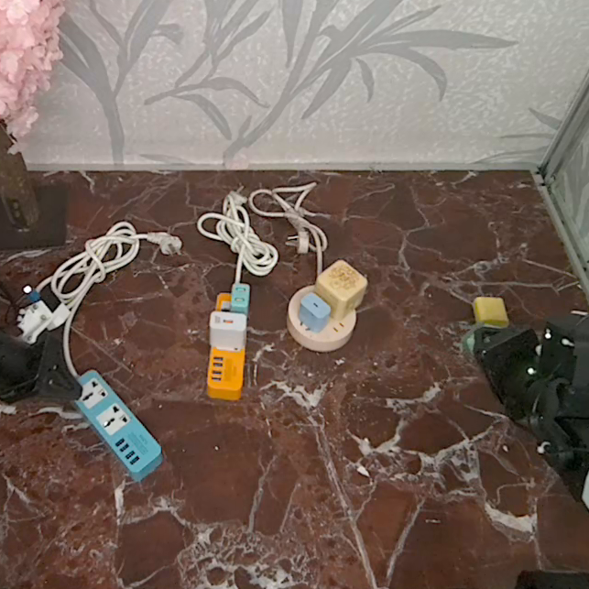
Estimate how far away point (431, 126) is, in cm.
121.3
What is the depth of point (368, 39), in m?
1.077
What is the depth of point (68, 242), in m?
1.126
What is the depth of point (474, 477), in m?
0.876
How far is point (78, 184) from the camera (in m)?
1.214
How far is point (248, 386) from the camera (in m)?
0.960
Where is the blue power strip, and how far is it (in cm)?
(140, 451), 86.9 cm
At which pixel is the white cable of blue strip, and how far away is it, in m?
(114, 248), 1.093 m
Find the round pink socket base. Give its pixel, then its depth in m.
(338, 331), 0.991 m
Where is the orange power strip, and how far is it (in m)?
(226, 370), 0.943 m
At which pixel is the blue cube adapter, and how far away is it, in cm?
(315, 313), 96.0 cm
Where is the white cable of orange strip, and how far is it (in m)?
(256, 257), 1.069 m
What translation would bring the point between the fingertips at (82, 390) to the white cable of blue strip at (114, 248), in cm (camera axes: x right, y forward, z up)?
1.9, 18.1, 18.6
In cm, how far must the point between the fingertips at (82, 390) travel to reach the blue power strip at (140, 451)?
11.5
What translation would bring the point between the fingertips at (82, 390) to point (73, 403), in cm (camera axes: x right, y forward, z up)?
-1.4, 1.1, -2.0
